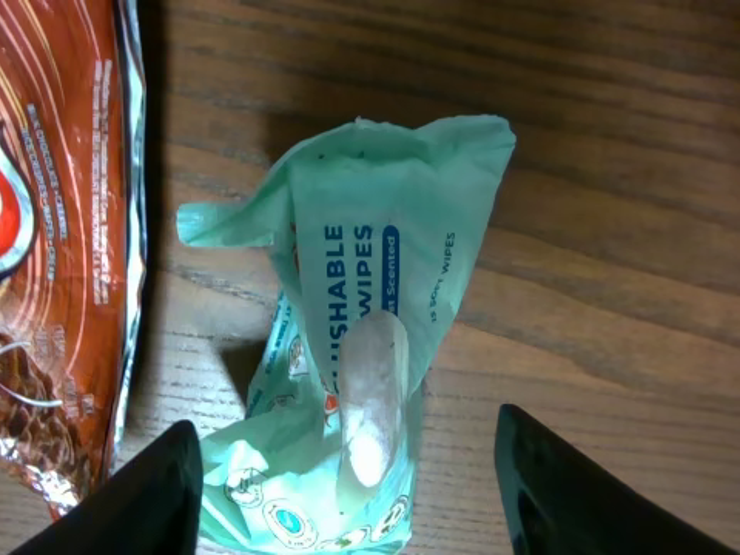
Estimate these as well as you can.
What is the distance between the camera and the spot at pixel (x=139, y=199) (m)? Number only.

0.123

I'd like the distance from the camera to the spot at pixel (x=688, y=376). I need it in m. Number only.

0.156

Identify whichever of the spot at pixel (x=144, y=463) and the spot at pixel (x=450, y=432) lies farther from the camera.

spot at pixel (x=450, y=432)

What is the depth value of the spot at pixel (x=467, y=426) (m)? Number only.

0.156

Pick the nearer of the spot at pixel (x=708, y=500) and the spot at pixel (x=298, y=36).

spot at pixel (x=298, y=36)

